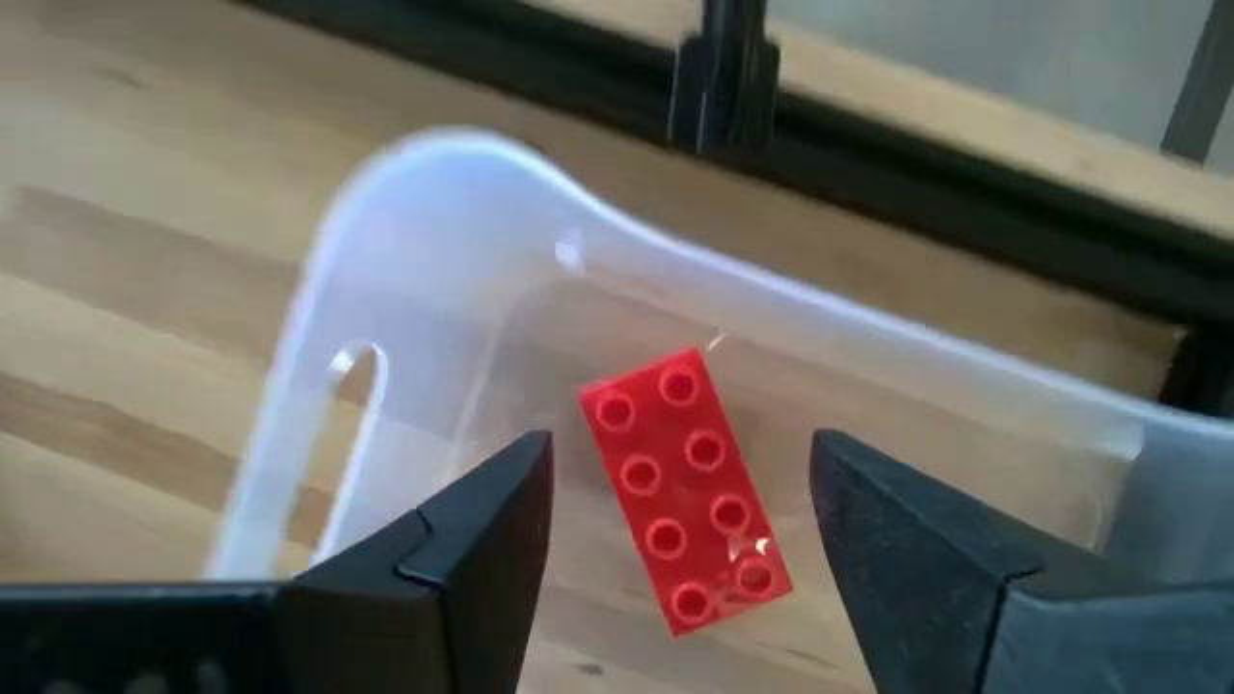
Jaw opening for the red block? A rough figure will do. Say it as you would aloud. three centimetres
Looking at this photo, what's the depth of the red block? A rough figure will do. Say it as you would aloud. fifteen centimetres
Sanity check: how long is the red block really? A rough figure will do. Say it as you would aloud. six centimetres
